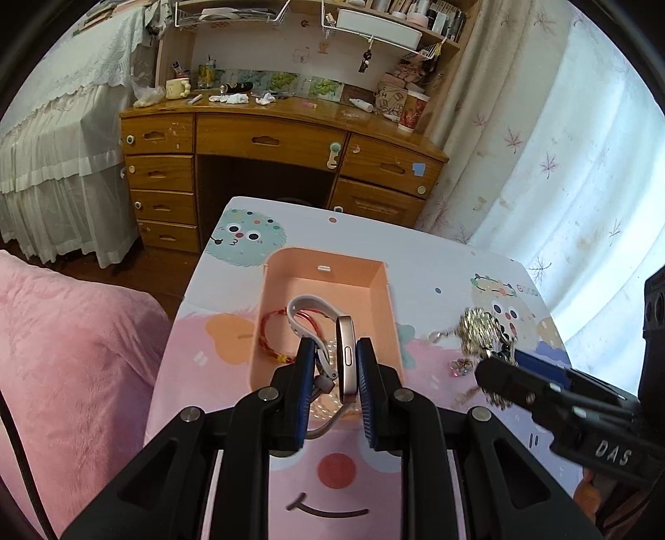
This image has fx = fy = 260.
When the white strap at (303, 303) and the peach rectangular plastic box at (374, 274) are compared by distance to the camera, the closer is the white strap.
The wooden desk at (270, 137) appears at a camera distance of 68.5cm.
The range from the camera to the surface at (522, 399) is 9.3cm.
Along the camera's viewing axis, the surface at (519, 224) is 50.0cm out.
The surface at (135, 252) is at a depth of 100.8cm.
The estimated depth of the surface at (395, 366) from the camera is 21.7cm.
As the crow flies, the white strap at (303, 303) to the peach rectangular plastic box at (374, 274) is 15.5cm.
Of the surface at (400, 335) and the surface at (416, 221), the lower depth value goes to the surface at (400, 335).
